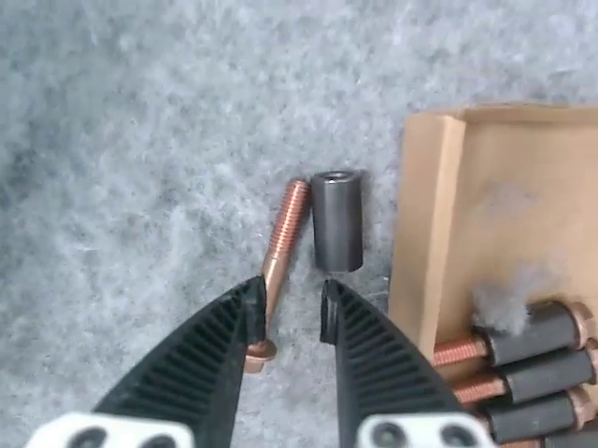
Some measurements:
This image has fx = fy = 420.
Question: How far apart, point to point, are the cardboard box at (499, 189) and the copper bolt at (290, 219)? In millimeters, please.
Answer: About 86 millimetres.

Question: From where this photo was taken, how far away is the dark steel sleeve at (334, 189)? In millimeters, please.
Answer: About 146 millimetres.

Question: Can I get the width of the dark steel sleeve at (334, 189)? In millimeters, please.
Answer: About 18 millimetres.

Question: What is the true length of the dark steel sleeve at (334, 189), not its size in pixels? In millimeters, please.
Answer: About 36 millimetres.

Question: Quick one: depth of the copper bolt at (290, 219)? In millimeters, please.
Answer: About 154 millimetres.

